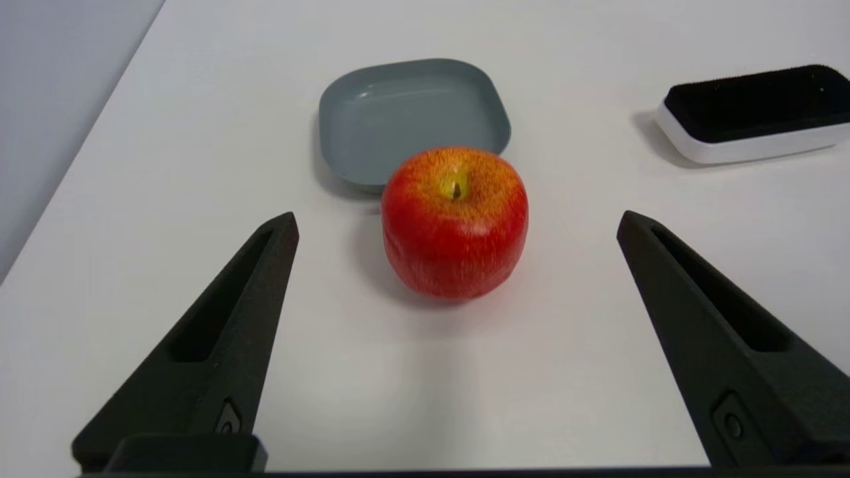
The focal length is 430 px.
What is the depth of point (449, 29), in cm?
42.3
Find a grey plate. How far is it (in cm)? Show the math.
Pixel: (400, 108)
Edges: (320, 145), (495, 90)
Apparent size = √((495 − 320)² + (145 − 90)²) = 183 px
Physical size ≈ 14.1 cm
Distance from the camera = focal length × physical size / apparent size = 430 × 14.1 / 183 = 33.1 cm
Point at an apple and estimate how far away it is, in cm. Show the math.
Pixel: (453, 200)
Edges: (454, 147), (454, 299)
Apparent size = 299 − 147 = 152 px
Physical size ≈ 7.9 cm
Distance from the camera = focal length × physical size / apparent size = 430 × 7.9 / 152 = 22.3 cm
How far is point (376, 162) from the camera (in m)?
0.315
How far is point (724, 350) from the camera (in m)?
0.078
